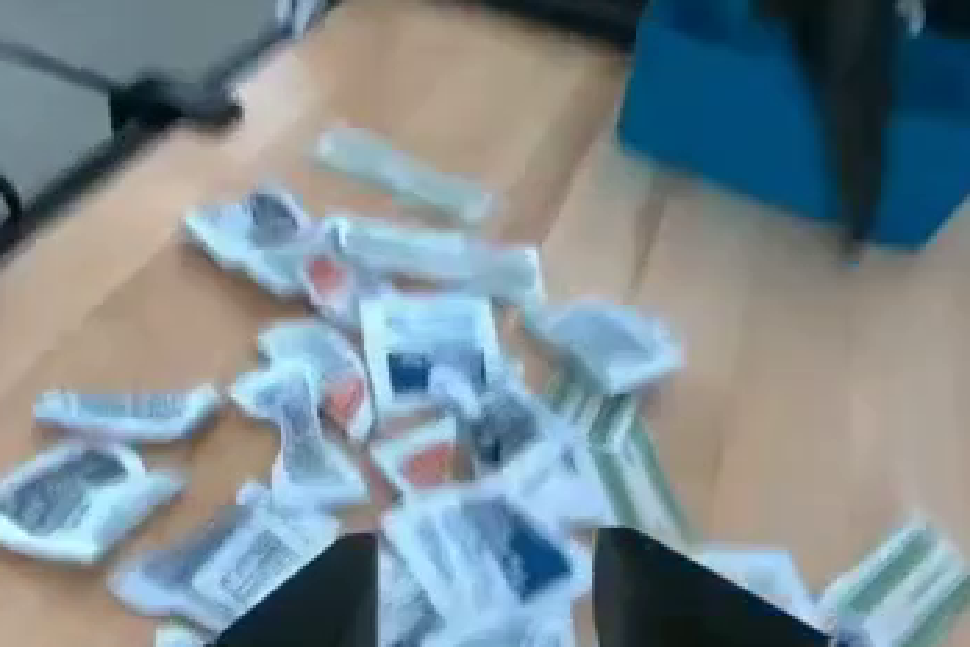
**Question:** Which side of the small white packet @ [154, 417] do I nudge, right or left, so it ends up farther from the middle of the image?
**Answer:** Right.

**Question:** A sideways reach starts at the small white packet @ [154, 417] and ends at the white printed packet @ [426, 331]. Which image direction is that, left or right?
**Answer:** Right.

